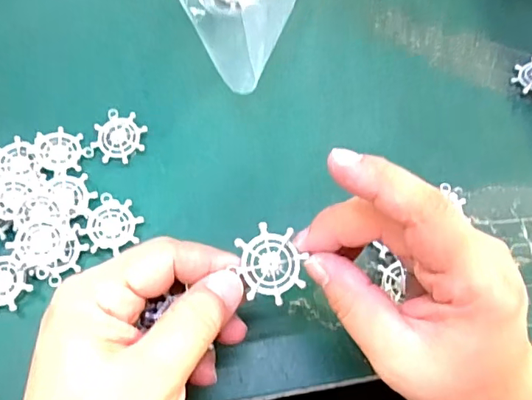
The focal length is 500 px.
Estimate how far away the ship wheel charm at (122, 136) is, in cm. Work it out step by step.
Opposite edges: (90, 145), (144, 145)
Actual size ~ 3.3 cm
Size in pixels = 144 - 90 = 54 px
Depth = focal length * actual size / size in pixels = 500 * 3.3 / 54 = 30.6 cm
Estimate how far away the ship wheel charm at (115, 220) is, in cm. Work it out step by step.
Opposite edges: (86, 221), (144, 221)
Actual size ~ 3.2 cm
Size in pixels = 144 - 86 = 58 px
Depth = focal length * actual size / size in pixels = 500 * 3.2 / 58 = 27.6 cm
